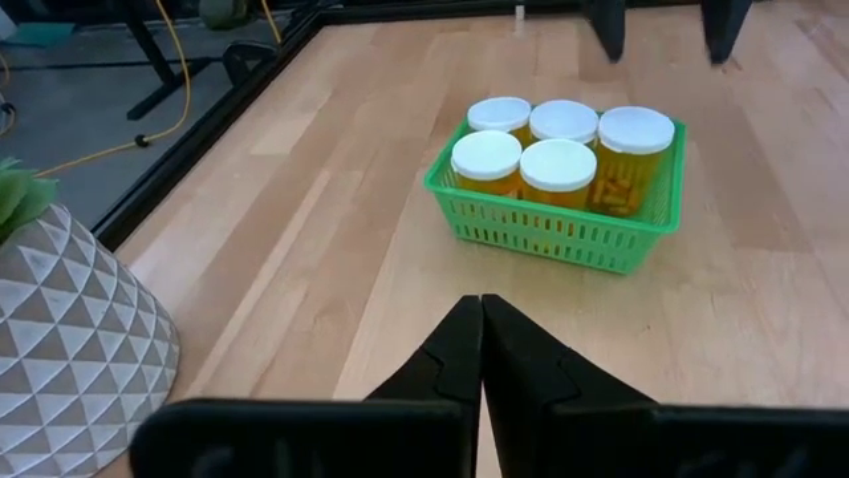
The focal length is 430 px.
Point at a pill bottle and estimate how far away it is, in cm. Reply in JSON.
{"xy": [487, 150], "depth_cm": 27.8}
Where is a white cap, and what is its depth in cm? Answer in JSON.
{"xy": [559, 161], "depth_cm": 26.1}
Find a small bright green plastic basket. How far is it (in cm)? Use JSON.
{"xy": [581, 238], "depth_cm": 25.9}
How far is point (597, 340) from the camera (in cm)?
25.0
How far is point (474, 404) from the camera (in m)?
0.061
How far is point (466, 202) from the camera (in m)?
0.273
